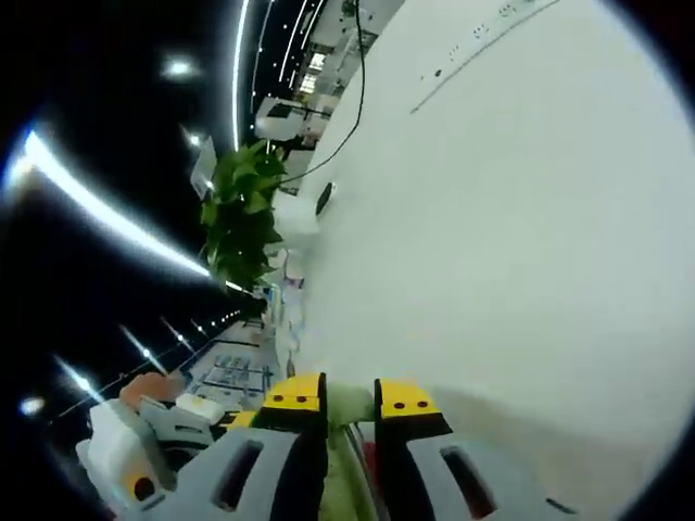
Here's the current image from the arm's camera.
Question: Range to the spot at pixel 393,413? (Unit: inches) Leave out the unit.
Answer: 3

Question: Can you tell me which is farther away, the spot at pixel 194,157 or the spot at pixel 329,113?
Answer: spot at pixel 329,113

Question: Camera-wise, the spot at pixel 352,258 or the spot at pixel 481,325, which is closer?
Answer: spot at pixel 481,325

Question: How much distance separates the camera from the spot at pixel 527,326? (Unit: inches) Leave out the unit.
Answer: 3

